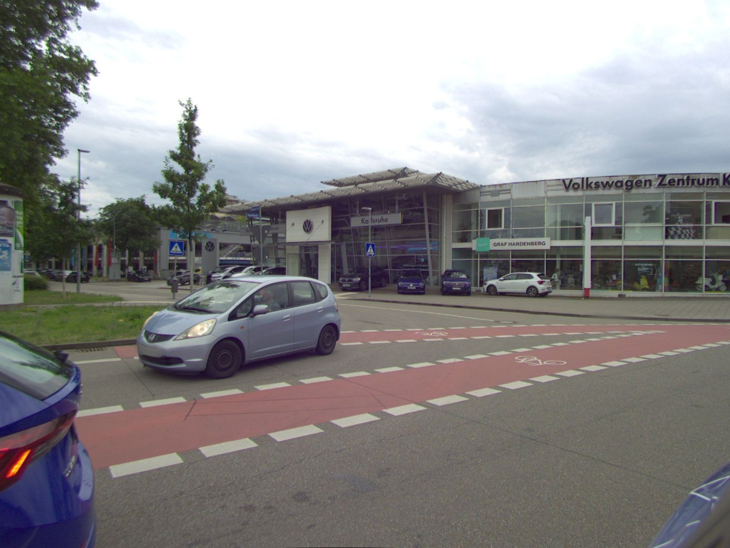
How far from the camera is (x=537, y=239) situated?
30126 millimetres

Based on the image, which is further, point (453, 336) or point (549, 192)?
point (549, 192)

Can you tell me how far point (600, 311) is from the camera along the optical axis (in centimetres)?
1910

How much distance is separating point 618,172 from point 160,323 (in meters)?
29.5

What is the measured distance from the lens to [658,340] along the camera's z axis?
431 inches

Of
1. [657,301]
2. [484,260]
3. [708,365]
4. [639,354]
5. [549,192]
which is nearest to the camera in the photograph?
[708,365]

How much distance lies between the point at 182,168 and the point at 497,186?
23093mm

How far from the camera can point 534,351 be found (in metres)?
9.23

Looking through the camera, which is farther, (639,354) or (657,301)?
(657,301)

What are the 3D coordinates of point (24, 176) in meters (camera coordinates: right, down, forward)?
(-21.44, -5.86, 27.34)

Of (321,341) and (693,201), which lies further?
(693,201)

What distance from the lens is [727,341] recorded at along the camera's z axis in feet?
35.4

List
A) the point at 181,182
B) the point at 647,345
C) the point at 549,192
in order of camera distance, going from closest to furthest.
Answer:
1. the point at 647,345
2. the point at 181,182
3. the point at 549,192

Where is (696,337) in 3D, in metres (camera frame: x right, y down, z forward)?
(7.99, 1.48, 11.42)

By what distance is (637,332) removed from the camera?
12.4m

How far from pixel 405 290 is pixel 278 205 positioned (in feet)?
56.6

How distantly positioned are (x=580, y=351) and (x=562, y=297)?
1833cm

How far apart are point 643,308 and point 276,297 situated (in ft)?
62.6

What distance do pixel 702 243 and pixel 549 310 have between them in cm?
1571

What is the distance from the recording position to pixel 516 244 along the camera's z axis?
101ft

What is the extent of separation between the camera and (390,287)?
3354 cm

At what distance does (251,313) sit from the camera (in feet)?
23.2

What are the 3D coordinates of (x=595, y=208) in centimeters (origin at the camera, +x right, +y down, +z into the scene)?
(1652, -450, 3348)
